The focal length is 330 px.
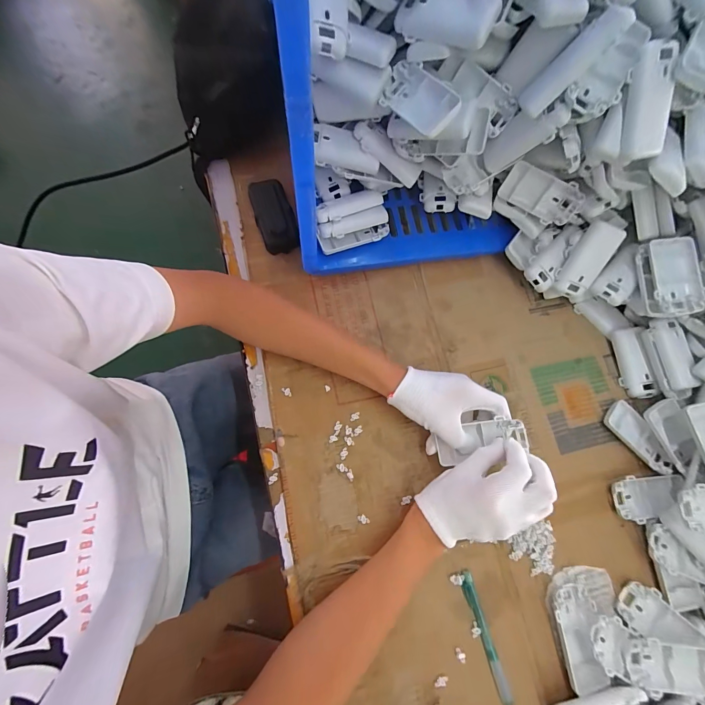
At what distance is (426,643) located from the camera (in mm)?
353

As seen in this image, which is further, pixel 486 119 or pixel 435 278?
pixel 435 278

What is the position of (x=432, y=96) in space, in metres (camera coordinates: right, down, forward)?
(0.080, -0.257, 0.332)

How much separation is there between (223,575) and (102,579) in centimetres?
28.5

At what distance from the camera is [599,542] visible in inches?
15.51

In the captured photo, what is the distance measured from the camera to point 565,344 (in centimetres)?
45.8

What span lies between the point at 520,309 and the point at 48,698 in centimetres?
58.6

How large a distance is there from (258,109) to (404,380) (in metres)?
0.458

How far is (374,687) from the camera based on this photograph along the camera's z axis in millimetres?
343

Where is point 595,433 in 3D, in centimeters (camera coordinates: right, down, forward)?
(31.4, 10.5, 42.8)

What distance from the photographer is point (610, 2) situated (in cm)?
29.7

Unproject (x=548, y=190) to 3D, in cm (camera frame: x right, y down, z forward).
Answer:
(24.2, -20.0, 40.8)

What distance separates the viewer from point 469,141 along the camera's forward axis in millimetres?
354

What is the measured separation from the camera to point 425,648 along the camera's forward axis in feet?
1.157

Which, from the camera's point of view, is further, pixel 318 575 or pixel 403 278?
pixel 403 278

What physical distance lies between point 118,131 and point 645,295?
1.849 m

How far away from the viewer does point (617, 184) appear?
353 millimetres

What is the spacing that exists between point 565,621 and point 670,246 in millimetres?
456

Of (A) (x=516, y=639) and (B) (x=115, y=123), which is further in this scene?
(B) (x=115, y=123)

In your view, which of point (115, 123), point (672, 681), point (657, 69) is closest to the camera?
point (657, 69)

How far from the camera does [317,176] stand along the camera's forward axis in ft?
1.453

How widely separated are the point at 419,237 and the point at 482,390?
227mm

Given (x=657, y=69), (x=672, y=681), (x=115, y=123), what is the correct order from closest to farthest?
(x=657, y=69), (x=672, y=681), (x=115, y=123)
